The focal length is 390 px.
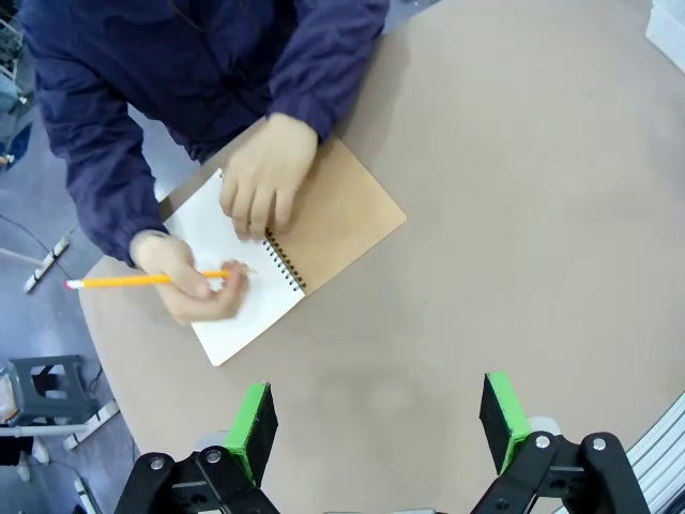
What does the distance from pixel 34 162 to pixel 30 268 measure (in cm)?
80.0

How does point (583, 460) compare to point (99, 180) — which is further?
point (99, 180)

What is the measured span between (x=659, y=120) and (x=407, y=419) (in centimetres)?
49.2

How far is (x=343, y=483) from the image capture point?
0.372 meters

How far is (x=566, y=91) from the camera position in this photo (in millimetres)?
399

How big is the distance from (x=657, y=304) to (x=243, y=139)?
553 millimetres

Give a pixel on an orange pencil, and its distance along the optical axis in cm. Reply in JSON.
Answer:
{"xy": [140, 281], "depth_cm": 39.4}

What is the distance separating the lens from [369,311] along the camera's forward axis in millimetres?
406

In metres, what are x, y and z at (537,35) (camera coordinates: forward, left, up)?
(0.424, -0.273, 0.312)

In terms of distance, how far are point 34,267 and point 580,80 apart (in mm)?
2563

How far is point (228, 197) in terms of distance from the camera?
0.403 metres

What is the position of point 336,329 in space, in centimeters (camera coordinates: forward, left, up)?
(41.1, 0.4, -7.3)

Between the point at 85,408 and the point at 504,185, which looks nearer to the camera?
the point at 504,185

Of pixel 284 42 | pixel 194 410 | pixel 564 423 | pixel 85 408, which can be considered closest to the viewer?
pixel 564 423

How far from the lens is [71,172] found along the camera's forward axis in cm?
41.7

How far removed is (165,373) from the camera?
453 mm

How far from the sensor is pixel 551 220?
376 mm

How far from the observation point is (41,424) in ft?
4.426
